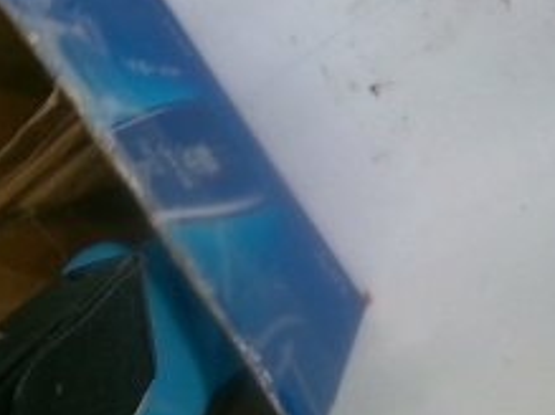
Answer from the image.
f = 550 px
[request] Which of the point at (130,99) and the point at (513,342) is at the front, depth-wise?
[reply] point at (130,99)
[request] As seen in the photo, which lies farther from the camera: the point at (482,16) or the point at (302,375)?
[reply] point at (482,16)
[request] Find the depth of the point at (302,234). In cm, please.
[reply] 33.2
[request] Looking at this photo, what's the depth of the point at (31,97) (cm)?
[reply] 36.0
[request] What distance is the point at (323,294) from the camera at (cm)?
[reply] 30.0
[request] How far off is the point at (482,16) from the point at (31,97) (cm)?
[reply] 27.6
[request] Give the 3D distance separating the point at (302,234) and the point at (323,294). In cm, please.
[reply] 4.7
